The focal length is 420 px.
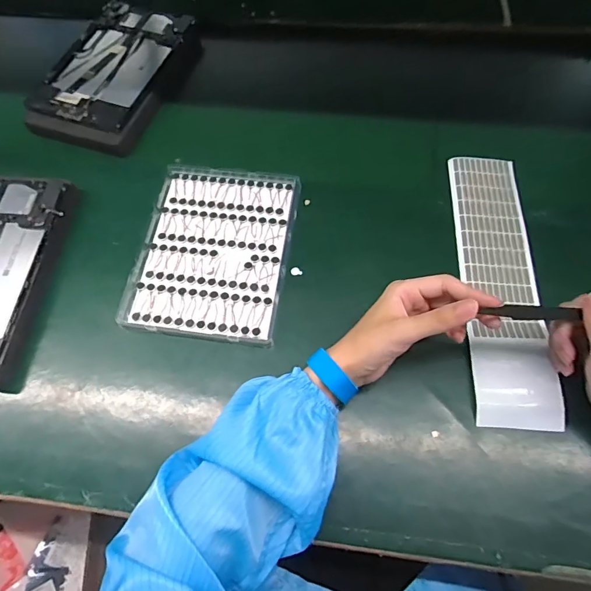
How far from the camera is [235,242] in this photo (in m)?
0.481

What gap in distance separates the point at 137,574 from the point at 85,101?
21.82 inches

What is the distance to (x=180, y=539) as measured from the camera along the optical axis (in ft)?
1.014

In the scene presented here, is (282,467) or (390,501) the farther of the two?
(390,501)

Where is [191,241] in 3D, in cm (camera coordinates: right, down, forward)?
(-12.0, -6.3, 48.3)

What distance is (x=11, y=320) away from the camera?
42.6 centimetres

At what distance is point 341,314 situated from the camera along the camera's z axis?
0.439 meters

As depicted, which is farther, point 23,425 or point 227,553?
point 23,425

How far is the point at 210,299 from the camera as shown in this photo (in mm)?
453

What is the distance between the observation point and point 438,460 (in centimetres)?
39.0

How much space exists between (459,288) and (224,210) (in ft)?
0.938

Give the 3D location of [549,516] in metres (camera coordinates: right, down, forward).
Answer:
(0.223, 0.193, 0.366)

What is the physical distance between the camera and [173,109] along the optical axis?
24.14 inches

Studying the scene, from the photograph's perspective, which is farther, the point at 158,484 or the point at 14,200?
the point at 14,200

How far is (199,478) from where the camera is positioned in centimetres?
34.1

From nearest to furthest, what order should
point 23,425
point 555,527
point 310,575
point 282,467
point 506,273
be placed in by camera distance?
point 282,467, point 555,527, point 23,425, point 506,273, point 310,575

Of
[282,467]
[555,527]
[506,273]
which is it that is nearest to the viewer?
[282,467]

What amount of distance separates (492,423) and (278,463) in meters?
0.213

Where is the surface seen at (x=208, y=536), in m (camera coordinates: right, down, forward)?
(-0.066, 0.182, 0.315)

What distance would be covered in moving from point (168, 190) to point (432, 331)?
1.167ft

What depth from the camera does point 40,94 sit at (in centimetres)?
56.1

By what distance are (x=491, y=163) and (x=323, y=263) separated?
9.86 inches

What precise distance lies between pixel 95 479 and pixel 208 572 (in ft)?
0.486
